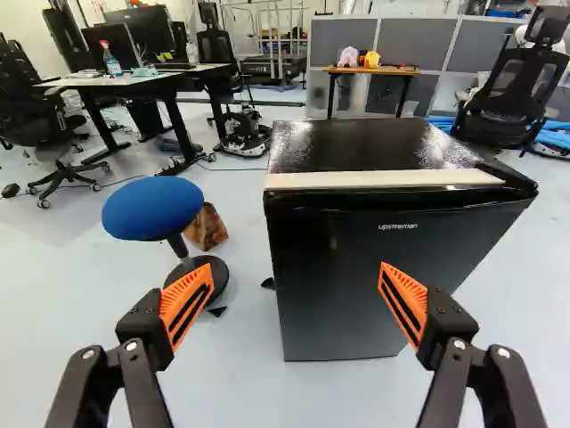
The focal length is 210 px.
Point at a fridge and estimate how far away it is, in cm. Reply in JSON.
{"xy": [365, 147], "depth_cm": 47.6}
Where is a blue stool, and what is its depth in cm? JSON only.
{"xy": [153, 209], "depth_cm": 64.8}
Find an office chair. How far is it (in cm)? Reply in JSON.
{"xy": [505, 102], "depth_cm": 139.3}
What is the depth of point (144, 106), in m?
2.699
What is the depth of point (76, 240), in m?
1.394
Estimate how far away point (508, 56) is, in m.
1.257
